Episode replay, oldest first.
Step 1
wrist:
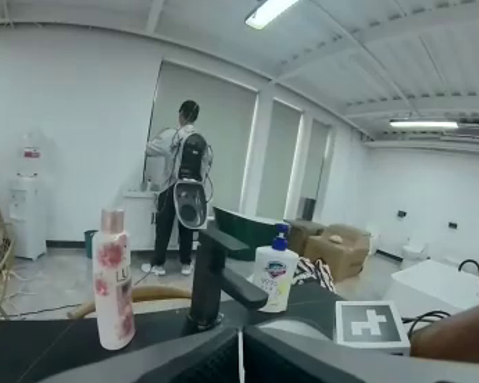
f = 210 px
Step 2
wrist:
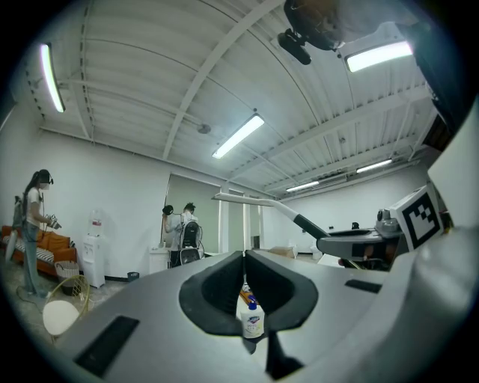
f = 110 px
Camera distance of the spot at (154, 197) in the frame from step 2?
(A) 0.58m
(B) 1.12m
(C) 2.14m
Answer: C
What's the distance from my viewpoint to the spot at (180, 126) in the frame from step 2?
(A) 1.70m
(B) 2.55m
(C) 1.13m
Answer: A
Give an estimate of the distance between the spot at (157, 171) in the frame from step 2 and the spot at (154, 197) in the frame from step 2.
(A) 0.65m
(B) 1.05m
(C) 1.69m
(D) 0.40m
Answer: A
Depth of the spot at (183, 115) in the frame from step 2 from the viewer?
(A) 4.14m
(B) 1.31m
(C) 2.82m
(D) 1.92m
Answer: B
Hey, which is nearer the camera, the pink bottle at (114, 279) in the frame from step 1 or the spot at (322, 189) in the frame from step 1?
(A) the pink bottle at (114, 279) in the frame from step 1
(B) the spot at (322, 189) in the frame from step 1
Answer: A
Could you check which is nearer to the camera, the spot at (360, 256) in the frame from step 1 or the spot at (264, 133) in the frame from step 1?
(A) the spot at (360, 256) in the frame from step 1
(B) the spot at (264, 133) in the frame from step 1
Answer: A
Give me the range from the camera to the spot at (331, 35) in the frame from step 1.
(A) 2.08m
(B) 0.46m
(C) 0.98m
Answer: A
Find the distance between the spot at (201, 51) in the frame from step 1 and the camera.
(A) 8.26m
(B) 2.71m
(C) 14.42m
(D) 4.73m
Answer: B
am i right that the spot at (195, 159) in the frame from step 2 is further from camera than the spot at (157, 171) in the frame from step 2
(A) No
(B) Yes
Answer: B
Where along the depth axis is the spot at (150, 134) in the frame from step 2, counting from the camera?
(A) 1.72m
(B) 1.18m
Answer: A
